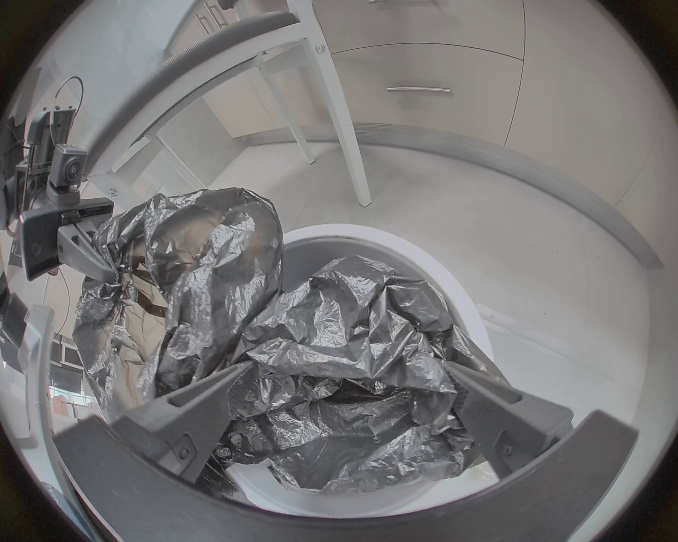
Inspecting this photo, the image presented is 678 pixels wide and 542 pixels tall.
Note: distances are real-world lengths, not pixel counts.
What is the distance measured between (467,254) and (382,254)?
1.025 feet

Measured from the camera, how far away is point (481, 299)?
11.46 inches

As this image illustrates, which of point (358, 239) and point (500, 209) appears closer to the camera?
point (358, 239)

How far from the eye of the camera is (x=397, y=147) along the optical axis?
53.1 cm

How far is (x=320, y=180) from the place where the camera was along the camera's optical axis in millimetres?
553

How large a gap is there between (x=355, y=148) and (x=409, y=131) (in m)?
0.297

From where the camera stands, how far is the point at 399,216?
0.415 metres

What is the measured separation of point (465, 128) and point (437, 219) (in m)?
0.255

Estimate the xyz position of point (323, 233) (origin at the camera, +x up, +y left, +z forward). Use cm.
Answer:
(3.0, 1.1, 14.2)

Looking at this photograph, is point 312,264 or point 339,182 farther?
point 339,182

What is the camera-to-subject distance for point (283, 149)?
74.1 cm

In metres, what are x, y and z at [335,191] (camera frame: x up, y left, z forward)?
(0.236, 0.008, 0.510)

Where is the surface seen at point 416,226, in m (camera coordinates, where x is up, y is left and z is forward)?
(0.104, -0.179, 0.392)

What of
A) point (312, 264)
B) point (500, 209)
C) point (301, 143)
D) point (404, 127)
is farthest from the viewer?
point (301, 143)

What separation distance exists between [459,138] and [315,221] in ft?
1.590

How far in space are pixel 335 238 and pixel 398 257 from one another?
0.050 meters

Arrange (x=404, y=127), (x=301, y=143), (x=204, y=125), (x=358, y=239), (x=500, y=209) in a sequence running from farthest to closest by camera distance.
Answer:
(x=204, y=125) → (x=301, y=143) → (x=404, y=127) → (x=500, y=209) → (x=358, y=239)

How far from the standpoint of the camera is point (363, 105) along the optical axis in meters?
0.408

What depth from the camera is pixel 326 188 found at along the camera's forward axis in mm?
526

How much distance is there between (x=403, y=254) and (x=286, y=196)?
21.73 inches

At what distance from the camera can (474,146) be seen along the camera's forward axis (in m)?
0.378

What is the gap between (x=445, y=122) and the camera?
0.335 m
